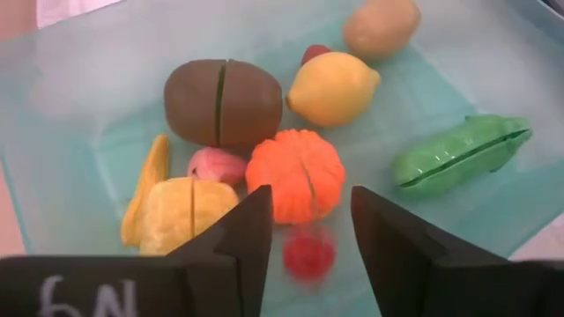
To bring the green pod into the middle of the view after focusing on the lemon, should I tell the operator to pan left or right?
Right
Suppose a straight sweep across the picture passes the green pod and then the lemon. Does it end on the right or left side?
Left
To push the brown kiwi away from the potato, should I put my hand on the right or left side of the brown kiwi, as seen from the camera?
Right
Which is horizontally closer to the right edge of the image, the potato or the brown kiwi?
The potato
